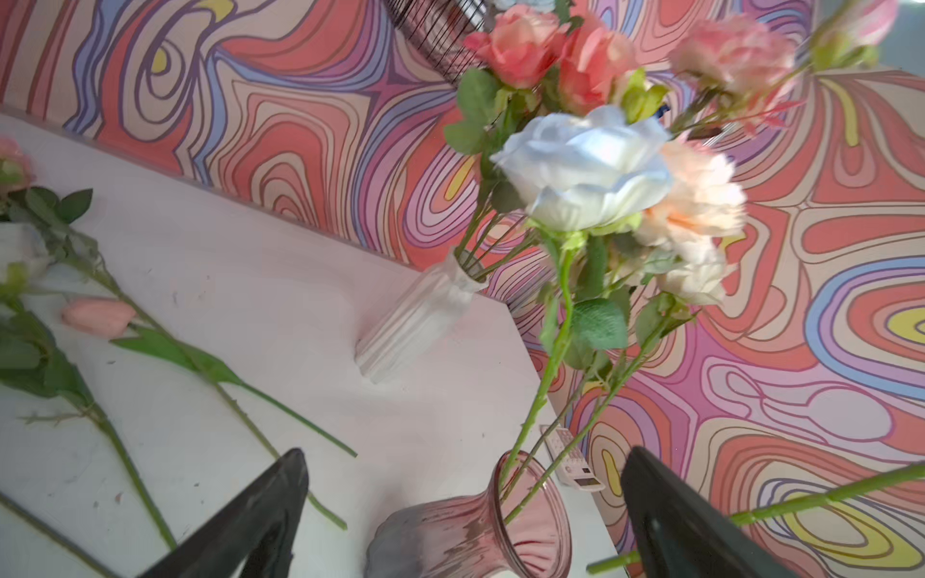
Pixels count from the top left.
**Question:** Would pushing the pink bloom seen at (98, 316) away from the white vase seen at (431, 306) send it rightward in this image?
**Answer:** no

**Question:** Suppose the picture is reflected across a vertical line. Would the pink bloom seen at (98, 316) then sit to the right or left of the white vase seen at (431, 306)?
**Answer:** right

